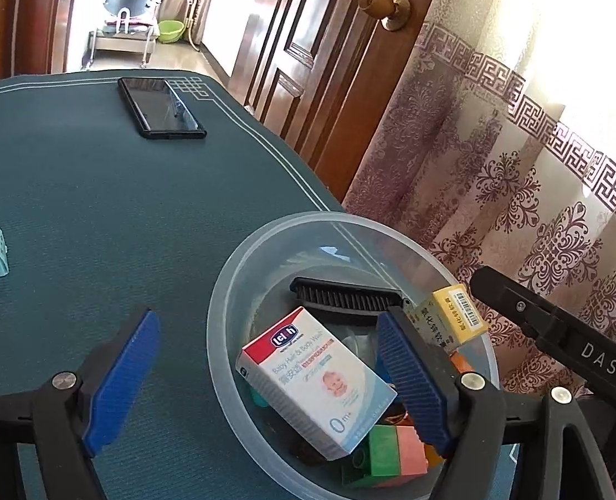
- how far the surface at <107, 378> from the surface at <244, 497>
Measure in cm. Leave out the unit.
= 12.3
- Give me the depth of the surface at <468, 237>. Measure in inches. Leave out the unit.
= 21.8
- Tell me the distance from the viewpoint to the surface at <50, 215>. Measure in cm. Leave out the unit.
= 20.0
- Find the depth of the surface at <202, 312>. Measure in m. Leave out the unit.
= 0.210
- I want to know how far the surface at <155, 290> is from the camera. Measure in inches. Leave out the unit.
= 8.0
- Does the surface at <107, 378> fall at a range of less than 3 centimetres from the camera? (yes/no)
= No.
